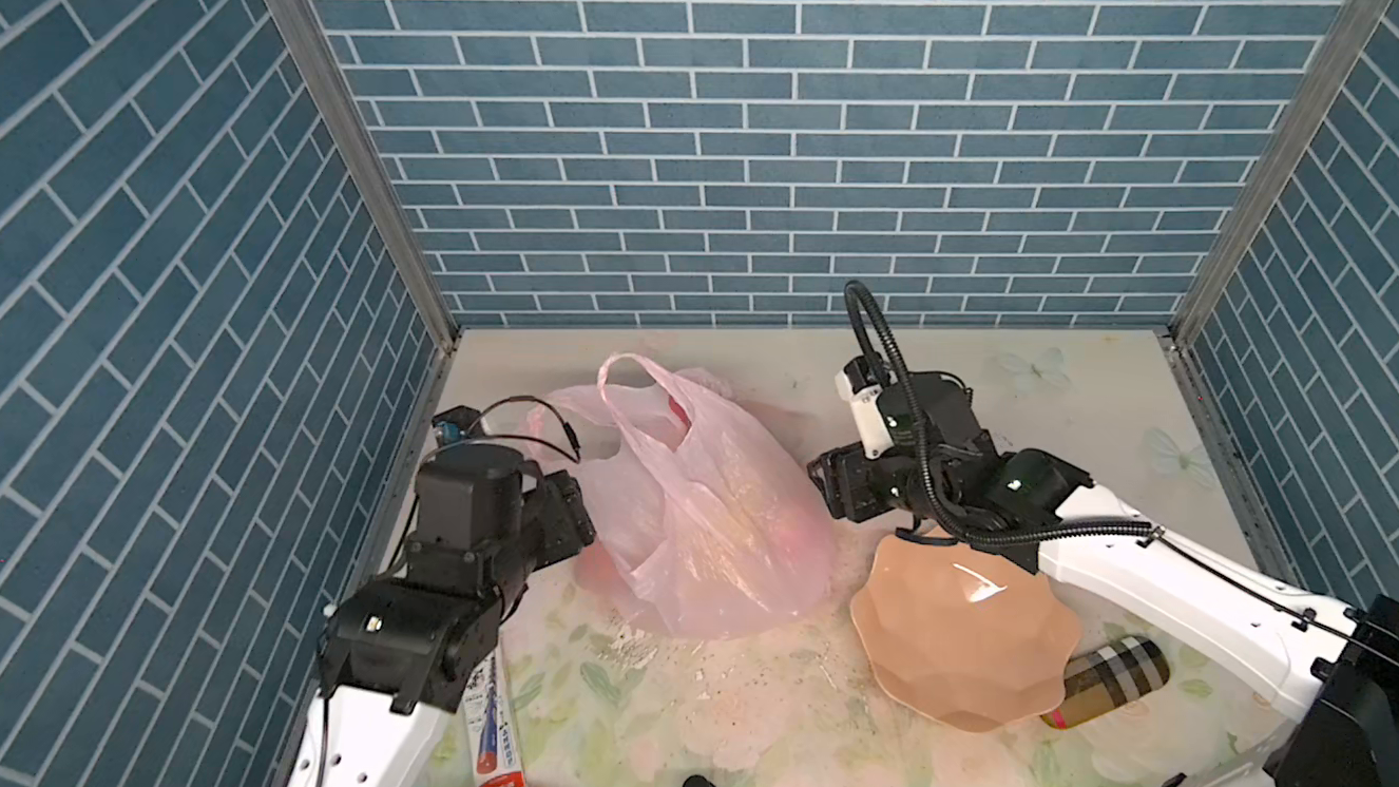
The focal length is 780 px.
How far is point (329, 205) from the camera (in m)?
0.970
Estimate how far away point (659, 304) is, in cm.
123.3
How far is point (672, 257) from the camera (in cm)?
117.0
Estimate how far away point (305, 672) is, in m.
0.923
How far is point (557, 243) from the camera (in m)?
1.141
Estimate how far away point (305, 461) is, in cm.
91.5
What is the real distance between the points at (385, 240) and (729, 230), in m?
0.486
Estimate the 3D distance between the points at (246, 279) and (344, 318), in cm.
18.4
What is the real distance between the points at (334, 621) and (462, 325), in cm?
86.0
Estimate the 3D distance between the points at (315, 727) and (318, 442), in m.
0.602
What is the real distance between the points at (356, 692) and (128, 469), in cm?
39.6
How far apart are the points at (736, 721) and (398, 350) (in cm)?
72.7
